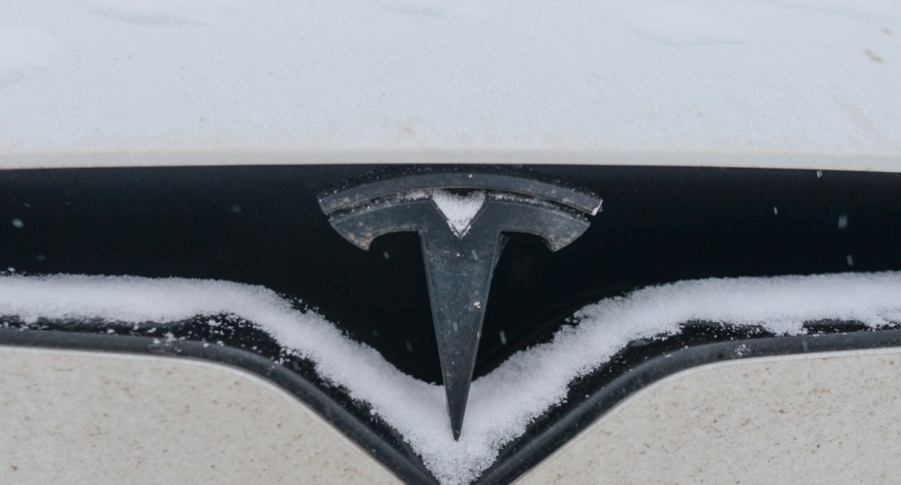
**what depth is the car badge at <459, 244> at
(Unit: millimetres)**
268

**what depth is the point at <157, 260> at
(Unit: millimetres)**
286

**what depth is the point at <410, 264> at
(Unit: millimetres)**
295

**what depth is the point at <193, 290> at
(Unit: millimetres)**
287

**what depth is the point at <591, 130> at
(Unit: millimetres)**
262

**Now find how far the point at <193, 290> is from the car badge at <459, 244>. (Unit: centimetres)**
9.1

